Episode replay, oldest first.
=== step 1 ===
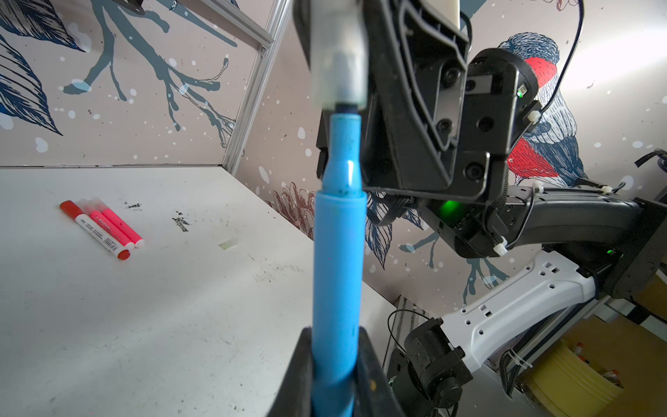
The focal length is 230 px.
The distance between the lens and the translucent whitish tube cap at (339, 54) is 5.6 cm.
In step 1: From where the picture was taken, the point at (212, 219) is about 56.0 cm away.
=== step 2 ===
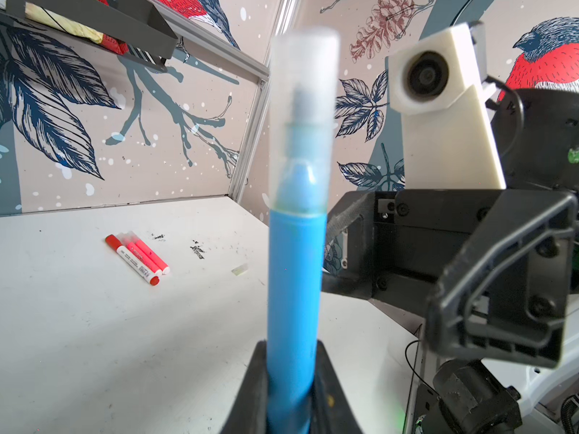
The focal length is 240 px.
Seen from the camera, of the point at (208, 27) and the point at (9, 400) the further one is the point at (208, 27).
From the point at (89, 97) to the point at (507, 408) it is 82.3 cm.
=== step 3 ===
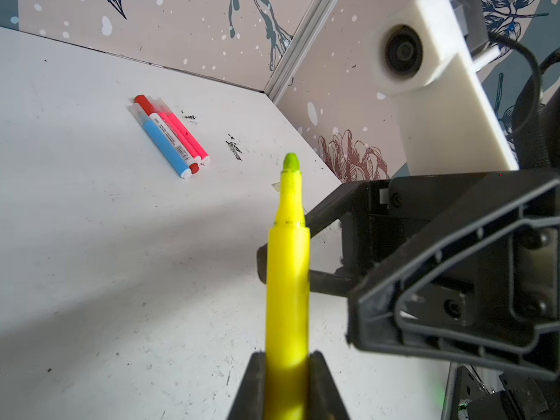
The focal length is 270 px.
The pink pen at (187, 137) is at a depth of 41.6 cm.
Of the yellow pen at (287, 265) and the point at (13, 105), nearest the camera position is the yellow pen at (287, 265).
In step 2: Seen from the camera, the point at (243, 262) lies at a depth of 59.2 cm.
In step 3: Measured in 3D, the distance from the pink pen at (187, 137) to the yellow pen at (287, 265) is 37.5 cm.
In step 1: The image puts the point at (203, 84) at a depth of 66.1 cm.
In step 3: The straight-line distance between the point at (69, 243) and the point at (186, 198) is 13.5 cm.
